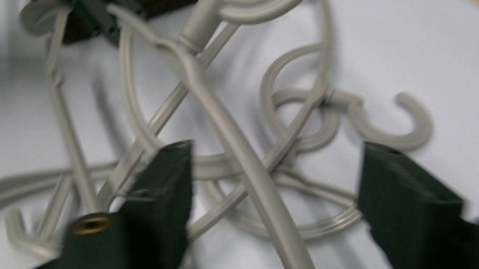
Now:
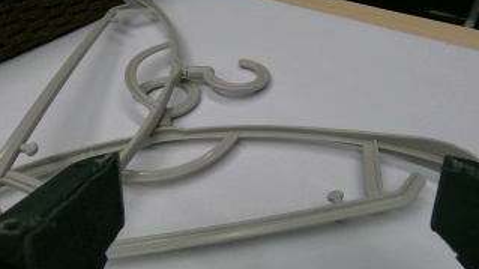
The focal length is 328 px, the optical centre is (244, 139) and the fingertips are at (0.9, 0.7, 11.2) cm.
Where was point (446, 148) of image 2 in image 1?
out of view
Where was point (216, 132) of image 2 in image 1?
[341, 196]
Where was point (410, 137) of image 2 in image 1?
out of view
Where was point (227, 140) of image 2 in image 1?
[353, 210]
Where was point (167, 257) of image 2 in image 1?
out of view
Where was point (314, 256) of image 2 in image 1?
out of view
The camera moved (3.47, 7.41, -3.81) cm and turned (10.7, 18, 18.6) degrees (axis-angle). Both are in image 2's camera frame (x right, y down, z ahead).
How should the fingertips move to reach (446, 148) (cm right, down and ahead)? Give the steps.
Match in image 1: out of view, so can't triangulate
Depth ≈ 21.5 cm
Right of the camera ≈ 13.4 cm
Down from the camera ≈ 0.6 cm
From the fingertips = (right, down, depth) − fingertips = (13.4, 0.6, 21.5) − (0.9, 0.7, 11.2) = (12.5, -0.1, 10.3) cm
Is that point where the fingertips would close? no
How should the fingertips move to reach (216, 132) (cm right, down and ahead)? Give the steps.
Match in image 1: (341, 196)
Lens distortion: small
Without the rotation = (341, 196) rotated by (-10.7, -18, -18.6) degrees = (261, 239)
Shift in y = 239 − 132 = 107 px
Pixels from centre = 239 − 139 = 100 px
Depth = (focal length × move down − pixels from centre × move ahead) / shift = (328 × 7.41 − 100 × (-3.81)) / 107 = (2430.48 − (-381)) / 107 = 2811.48 / 107 = 26.3 cm
Right of the camera = (x − centre x) × depth / focal length = (216 − 244) × 26.3 / 328 = -2.2 cm
Down from the camera = (y − centre y) × depth / focal length = (132 − 139) × 26.3 / 328 = -0.6 cm
From the fingertips = (right, down, depth) − fingertips = (-2.2, -0.6, 26.3) − (0.9, 0.7, 11.2) = (-3.1, -1.3, 15.1) cm
Is that point where the fingertips would close? no
